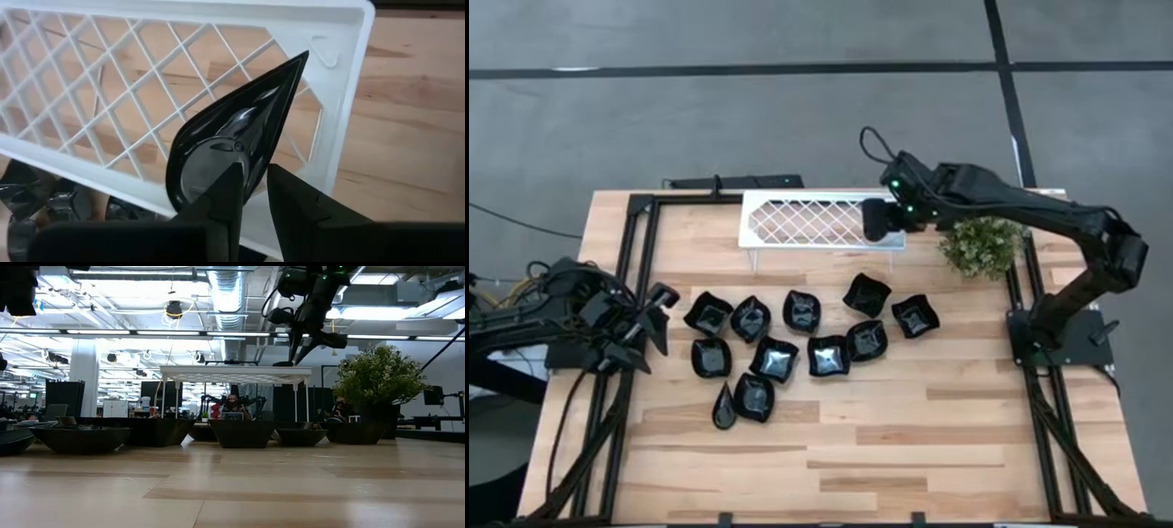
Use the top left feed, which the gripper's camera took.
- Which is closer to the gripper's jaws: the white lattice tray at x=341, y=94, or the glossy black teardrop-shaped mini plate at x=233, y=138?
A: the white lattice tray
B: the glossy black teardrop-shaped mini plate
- B
